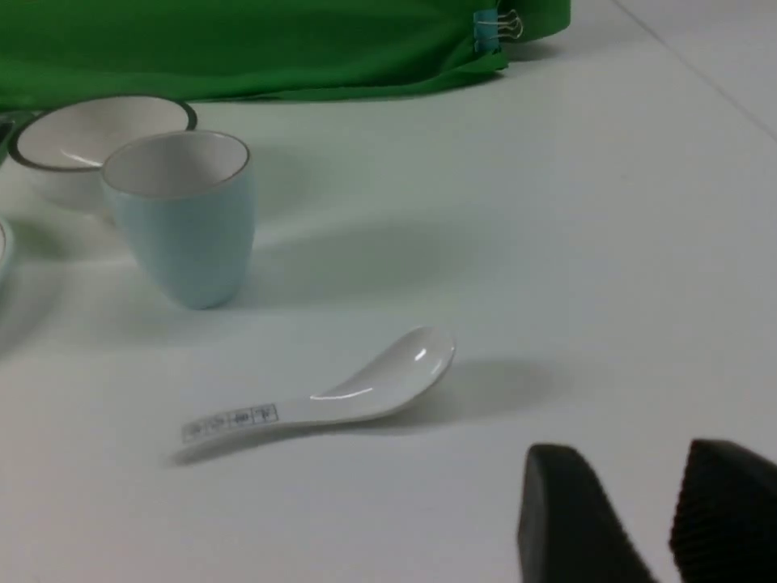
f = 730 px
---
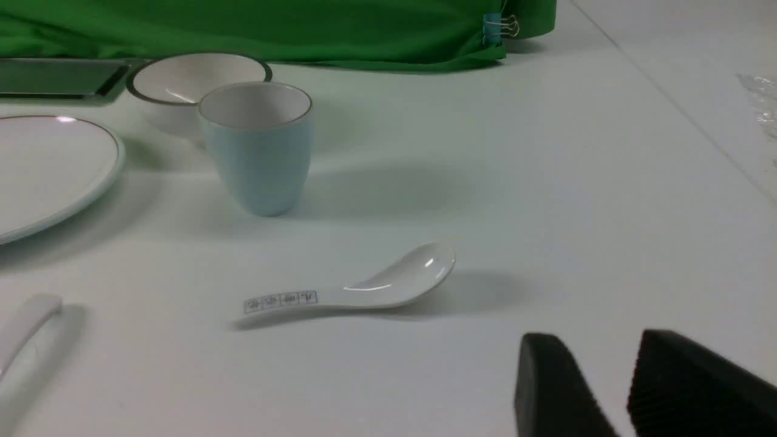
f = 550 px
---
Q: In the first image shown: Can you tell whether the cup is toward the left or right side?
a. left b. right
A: a. left
